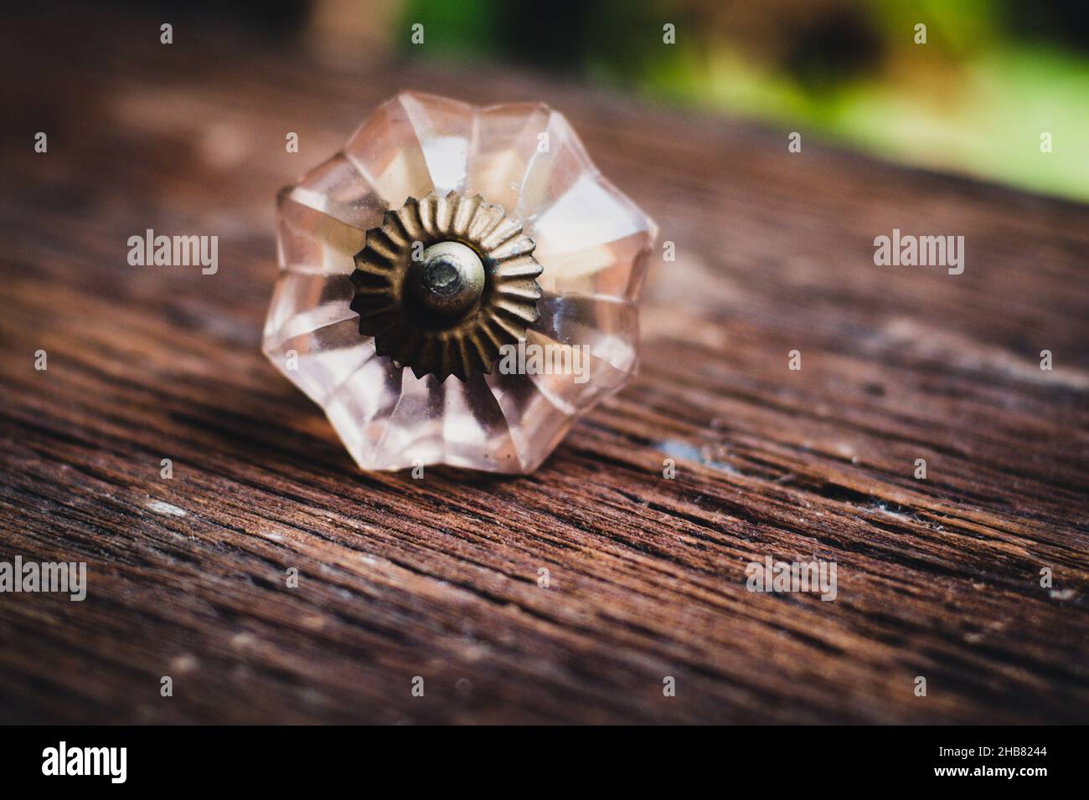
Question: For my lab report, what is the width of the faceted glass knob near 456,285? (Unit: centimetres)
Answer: 3.9 cm

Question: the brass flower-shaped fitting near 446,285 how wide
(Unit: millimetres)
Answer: 20 mm

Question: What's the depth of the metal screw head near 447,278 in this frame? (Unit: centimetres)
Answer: 11.4 cm

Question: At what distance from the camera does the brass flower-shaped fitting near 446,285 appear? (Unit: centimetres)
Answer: 11.4 cm

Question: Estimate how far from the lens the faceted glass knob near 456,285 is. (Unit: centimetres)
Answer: 11.5 cm

